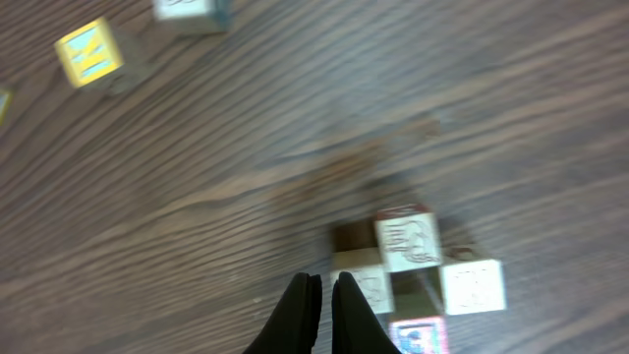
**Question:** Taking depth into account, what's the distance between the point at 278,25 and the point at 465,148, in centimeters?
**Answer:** about 14.0 centimeters

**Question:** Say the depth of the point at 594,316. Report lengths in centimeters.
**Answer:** about 20.0 centimeters

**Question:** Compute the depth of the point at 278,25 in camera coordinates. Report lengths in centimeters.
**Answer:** about 20.0 centimeters

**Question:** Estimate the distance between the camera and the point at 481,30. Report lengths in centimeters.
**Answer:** about 18.9 centimeters

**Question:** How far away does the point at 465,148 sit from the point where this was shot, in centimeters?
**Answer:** about 19.6 centimeters

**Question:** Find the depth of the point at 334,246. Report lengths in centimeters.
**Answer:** about 21.1 centimeters

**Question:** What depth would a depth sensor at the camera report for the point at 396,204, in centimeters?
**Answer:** about 20.4 centimeters

